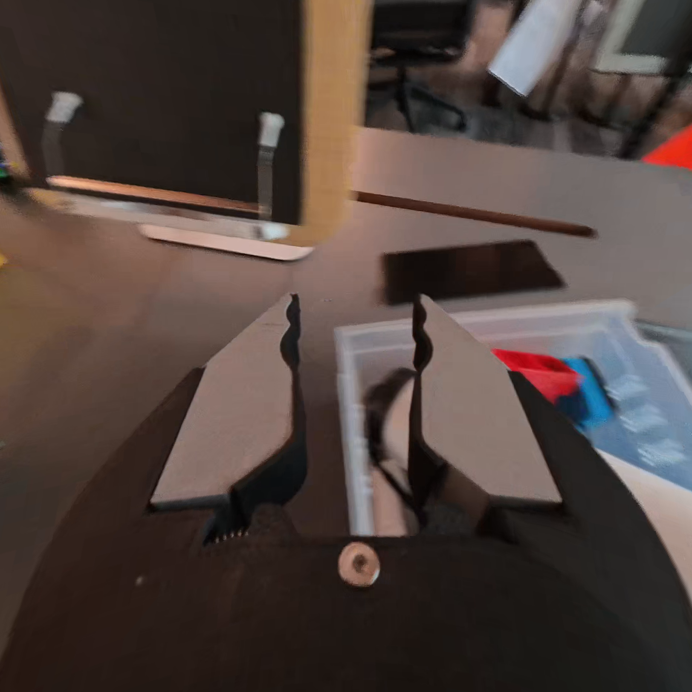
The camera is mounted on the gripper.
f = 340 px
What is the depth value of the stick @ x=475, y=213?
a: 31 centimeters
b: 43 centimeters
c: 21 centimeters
b
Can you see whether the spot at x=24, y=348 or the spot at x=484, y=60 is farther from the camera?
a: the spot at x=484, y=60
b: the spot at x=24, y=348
a
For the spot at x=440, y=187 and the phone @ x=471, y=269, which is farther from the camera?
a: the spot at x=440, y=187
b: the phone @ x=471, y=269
a
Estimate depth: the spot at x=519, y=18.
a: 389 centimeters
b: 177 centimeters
b
